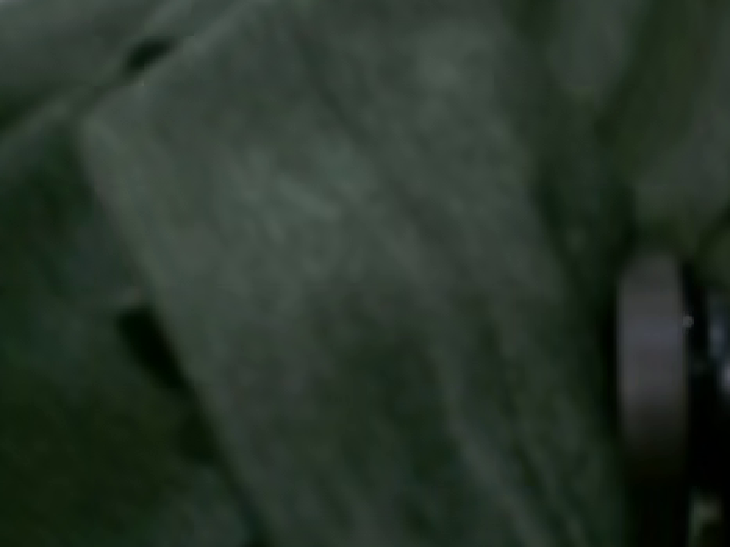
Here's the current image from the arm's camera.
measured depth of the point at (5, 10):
0.163 metres
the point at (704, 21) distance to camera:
0.158 metres
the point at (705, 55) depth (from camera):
0.156 metres
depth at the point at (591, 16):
0.159 metres
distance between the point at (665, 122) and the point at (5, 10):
0.111 metres
